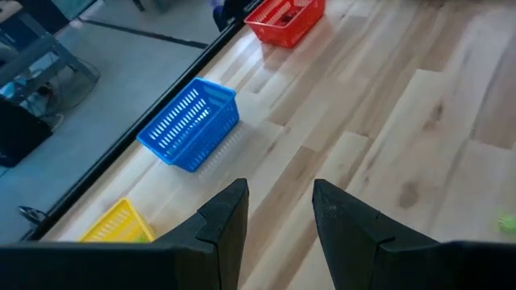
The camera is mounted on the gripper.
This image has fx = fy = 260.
1. Which way — left or right — should the gripper slide to line up with the yellow basket seen at (121, 226)?
[A] left
[B] right
[A] left
2. Is the blue basket seen at (190, 126) down or up from the red basket seen at (282, 27), going by the image?
[A] up
[B] down
[B] down
3. right or left: where does the blue basket seen at (190, 126) have to go to get to the red basket seen at (282, 27)?
[A] right
[B] left
[A] right
4. Should the gripper move down or up in the image to stay away from the yellow basket seen at (121, 226)?
[A] down
[B] up
[B] up
